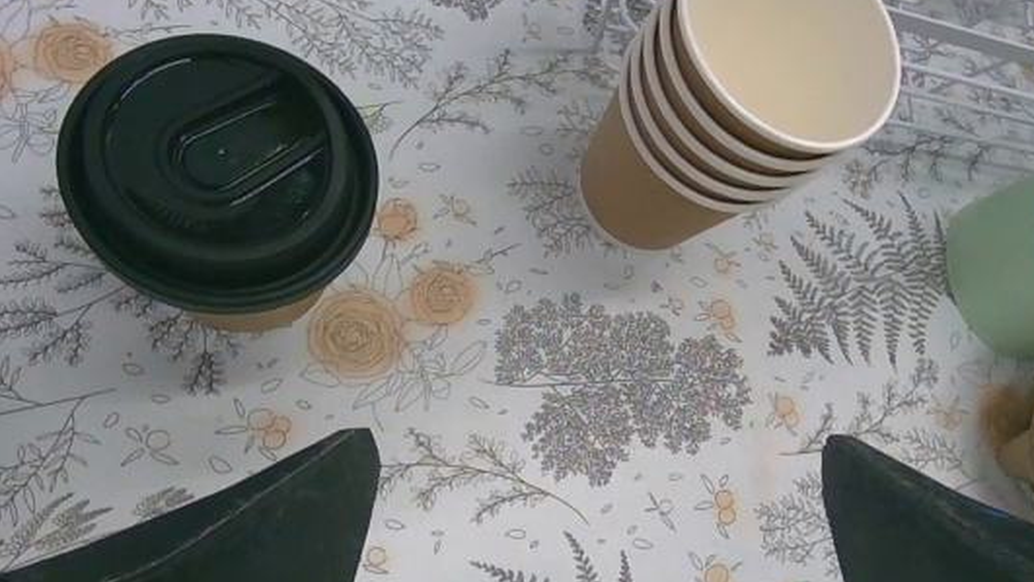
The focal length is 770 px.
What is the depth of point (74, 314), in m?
0.289
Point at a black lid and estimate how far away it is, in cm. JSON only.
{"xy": [219, 166], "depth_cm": 22.1}
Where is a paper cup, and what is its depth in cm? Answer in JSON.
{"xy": [785, 36], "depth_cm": 25.9}
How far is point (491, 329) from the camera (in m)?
0.347
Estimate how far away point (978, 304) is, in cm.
44.1
